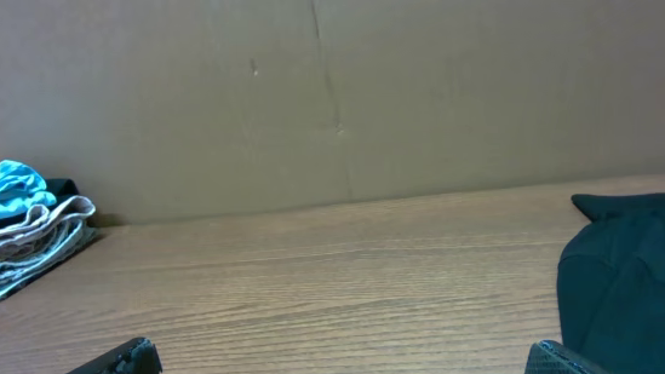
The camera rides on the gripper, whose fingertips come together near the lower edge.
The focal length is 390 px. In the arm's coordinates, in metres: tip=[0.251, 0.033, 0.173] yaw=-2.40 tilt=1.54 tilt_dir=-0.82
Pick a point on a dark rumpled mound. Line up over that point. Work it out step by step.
Dark rumpled mound: pixel (648, 316)
Where the gripper would land: below the picture
Offset right in the picture ≈ 0.216 m
Offset up in the picture ≈ 0.174 m
Picture right, in the arm's axes = (cos(yaw), sin(yaw)) = (cos(-2.40), sin(-2.40)) = (-0.737, -0.675)
Picture up, in the arm's axes = (-sin(yaw), cos(yaw)) = (0.675, -0.737)
Move = offset right * picture right + offset up * picture up = 0.216 * (-0.737, -0.675) + 0.174 * (0.675, -0.737) = (-0.042, -0.274) m
Target = tip + move = (0.251, 0.033) + (-0.042, -0.274) = (0.209, -0.241) m
Distance to move = sqrt((-0.042)^2 + (-0.274)^2) = 0.277 m
Lined up to begin with (within 0.02 m)? 0.277 >= 0.02, so no
